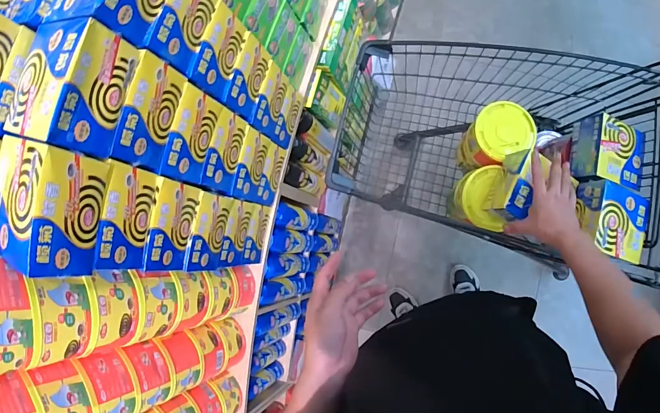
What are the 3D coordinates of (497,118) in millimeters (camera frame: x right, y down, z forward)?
(348, -190, 747)

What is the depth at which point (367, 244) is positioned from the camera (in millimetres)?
1518

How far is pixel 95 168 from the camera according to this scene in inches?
15.13

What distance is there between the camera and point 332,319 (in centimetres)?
43.3

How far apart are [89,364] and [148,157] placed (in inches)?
11.75

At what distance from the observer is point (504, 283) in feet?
4.284

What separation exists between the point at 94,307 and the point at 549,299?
1.386 m

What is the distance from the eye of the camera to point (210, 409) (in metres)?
0.714

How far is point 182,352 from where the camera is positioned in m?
0.650

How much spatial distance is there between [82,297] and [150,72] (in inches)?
11.16

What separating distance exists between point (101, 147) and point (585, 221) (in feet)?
2.511

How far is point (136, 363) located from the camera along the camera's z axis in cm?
52.4

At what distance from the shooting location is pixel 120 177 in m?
0.429

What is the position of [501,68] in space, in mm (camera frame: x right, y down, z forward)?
(817, -695, 1680)

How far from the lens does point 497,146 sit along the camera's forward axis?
29.25 inches

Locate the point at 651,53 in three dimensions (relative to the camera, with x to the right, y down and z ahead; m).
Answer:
(1.395, -0.727, 1.187)
